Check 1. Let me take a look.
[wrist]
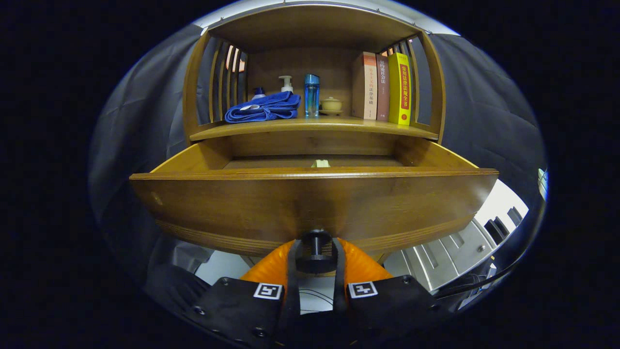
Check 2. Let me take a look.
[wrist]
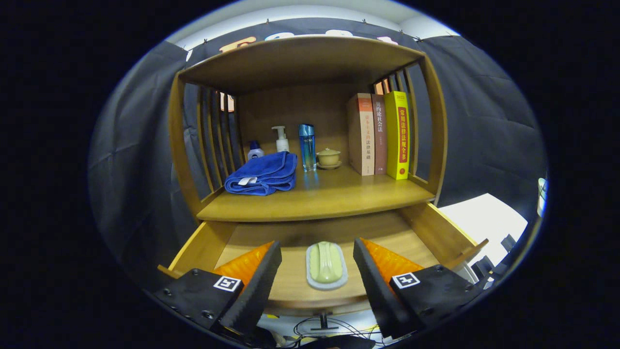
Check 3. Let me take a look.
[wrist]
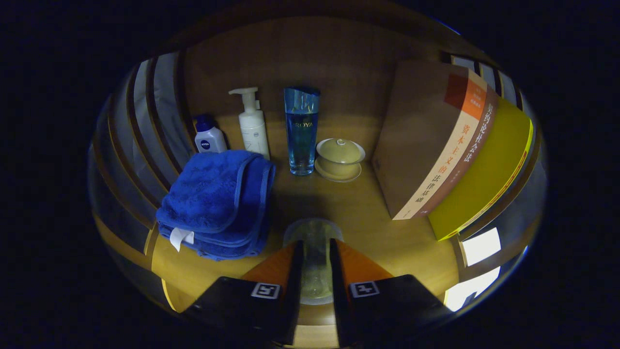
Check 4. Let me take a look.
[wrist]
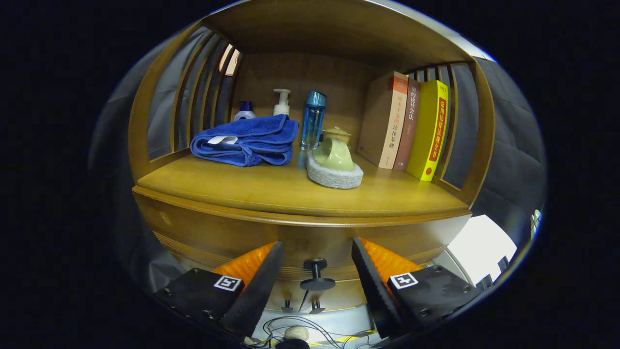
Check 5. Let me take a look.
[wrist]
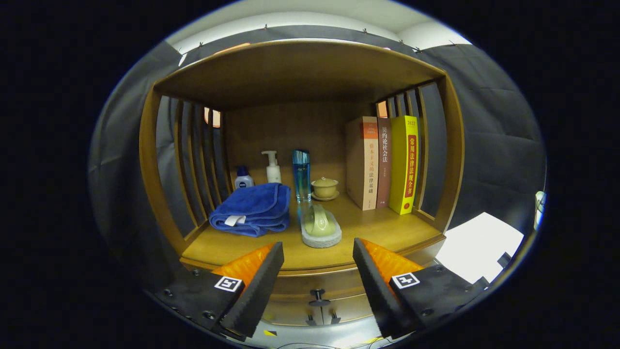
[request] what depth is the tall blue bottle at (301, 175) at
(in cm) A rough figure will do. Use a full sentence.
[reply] Relative to the camera, the tall blue bottle at (301, 175) sits at a depth of 49 cm.
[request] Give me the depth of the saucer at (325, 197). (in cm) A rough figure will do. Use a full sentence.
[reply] Measured from the camera, the saucer at (325, 197) is 49 cm away.
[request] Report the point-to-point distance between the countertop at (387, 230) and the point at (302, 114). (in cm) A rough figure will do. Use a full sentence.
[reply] The countertop at (387, 230) and the point at (302, 114) are 48 cm apart.
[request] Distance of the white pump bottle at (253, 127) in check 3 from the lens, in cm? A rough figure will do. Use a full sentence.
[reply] The depth of the white pump bottle at (253, 127) in check 3 is 24 cm.
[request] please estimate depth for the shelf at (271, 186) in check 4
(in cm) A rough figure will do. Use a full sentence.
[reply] Measured from the camera, the shelf at (271, 186) in check 4 is 18 cm away.
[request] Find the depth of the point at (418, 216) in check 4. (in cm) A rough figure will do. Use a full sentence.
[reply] The point at (418, 216) in check 4 sits 16 cm from the camera.
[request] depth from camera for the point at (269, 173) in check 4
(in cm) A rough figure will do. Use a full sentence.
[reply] Relative to the camera, the point at (269, 173) in check 4 sits at a depth of 22 cm.
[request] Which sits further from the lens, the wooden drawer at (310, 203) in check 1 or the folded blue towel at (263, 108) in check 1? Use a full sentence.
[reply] Between the folded blue towel at (263, 108) in check 1 and the wooden drawer at (310, 203) in check 1, the more distant from the lens is the folded blue towel.
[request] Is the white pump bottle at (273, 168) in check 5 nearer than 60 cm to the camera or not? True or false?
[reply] true
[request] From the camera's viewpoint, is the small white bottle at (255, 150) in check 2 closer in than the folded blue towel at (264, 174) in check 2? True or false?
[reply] false
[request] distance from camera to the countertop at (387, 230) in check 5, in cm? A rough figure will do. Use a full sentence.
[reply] In camera coordinates, the countertop at (387, 230) in check 5 has a depth of 30 cm.
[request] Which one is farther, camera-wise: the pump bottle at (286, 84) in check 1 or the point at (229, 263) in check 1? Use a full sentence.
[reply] Comparing the point at (229, 263) in check 1 and the pump bottle at (286, 84) in check 1, the more distant object is the point at (229, 263) in check 1.
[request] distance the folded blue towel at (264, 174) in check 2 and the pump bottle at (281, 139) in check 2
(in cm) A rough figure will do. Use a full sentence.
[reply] Between the folded blue towel at (264, 174) in check 2 and the pump bottle at (281, 139) in check 2, the distance is 22 cm.
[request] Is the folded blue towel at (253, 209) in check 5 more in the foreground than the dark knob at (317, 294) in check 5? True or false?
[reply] false
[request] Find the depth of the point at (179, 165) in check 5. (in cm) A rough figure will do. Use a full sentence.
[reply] The distance from the camera to the point at (179, 165) in check 5 is 24 cm.
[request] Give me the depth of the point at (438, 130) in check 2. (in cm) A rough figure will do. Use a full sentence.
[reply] The point at (438, 130) in check 2 lies at roughly 24 cm from the camera.
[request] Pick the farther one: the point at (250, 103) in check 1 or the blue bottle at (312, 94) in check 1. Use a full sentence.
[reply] Between the point at (250, 103) in check 1 and the blue bottle at (312, 94) in check 1, the greater distance from the camera belongs to the blue bottle at (312, 94) in check 1.
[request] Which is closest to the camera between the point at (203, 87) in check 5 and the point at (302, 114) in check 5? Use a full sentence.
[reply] For the point at (203, 87) in check 5 versus the point at (302, 114) in check 5, closer to the camera is the point at (203, 87) in check 5.
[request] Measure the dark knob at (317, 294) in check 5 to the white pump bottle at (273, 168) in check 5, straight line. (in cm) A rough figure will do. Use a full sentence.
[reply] The segment joining the dark knob at (317, 294) in check 5 and the white pump bottle at (273, 168) in check 5 has a length of 41 cm.
